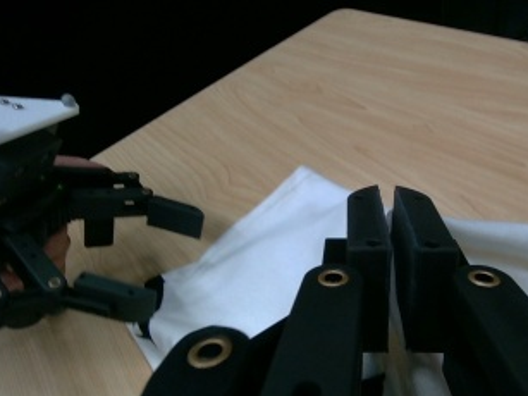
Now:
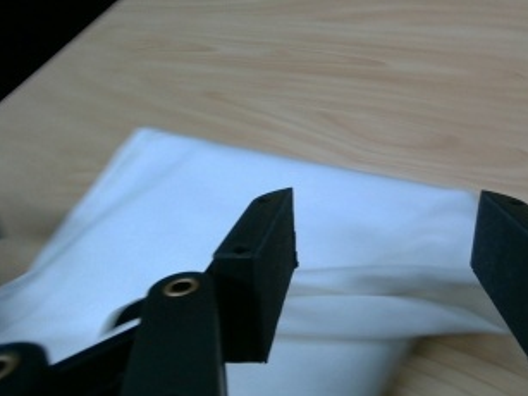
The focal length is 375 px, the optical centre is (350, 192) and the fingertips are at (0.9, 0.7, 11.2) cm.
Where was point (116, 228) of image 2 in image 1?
[275, 249]
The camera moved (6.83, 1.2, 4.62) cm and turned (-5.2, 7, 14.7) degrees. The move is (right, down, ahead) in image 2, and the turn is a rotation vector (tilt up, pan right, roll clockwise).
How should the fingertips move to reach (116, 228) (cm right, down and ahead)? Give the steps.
In image 1: (275, 249)
Lens distortion: small
Without the rotation = (275, 249) rotated by (5.2, -7, -14.7) degrees = (241, 239)
Disparity in x = 241 - 116 = 125 px
Pixels from centre = 241 - 350 = -109 px
Depth = (focal length * move right - pixels from centre * move ahead) / disparity = (375 * 6.83 - (-109) * 4.62) / 125 = (2561.25 - (-503.58)) / 125 = 3064.83 / 125 = 24.5 cm
Right of the camera = (x - centre x) * depth / focal length = (116 - 350) * 24.5 / 375 = -15.3 cm
Down from the camera = (y - centre y) * depth / focal length = (228 - 192) * 24.5 / 375 = 2.4 cm
From the fingertips = (right, down, depth) - fingertips = (-15.3, 2.4, 24.5) - (0.9, 0.7, 11.2) = (-16.2, 1.7, 13.3) cm
Would the fingertips close on that exact spot? no
